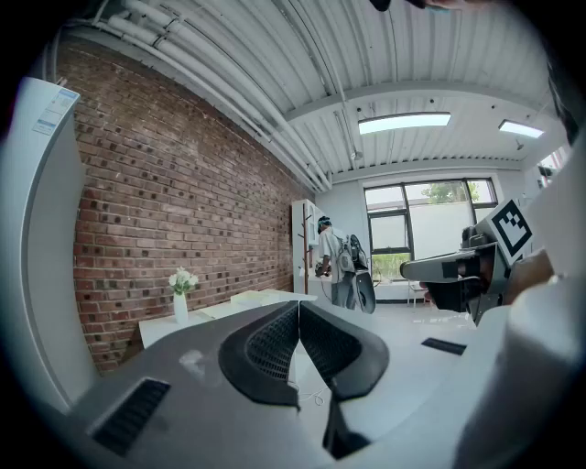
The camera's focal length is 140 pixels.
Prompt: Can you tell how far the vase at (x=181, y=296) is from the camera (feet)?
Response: 2.0 feet

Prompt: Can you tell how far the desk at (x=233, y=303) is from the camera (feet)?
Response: 3.2 feet

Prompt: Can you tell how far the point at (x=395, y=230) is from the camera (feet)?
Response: 8.8 feet

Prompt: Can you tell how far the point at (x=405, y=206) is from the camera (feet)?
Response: 8.5 feet

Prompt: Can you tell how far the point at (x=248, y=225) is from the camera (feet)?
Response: 4.5 feet

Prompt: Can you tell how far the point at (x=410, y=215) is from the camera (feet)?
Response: 8.3 feet

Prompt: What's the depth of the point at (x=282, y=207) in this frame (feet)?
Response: 6.4 feet

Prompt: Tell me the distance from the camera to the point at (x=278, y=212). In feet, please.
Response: 6.1 feet

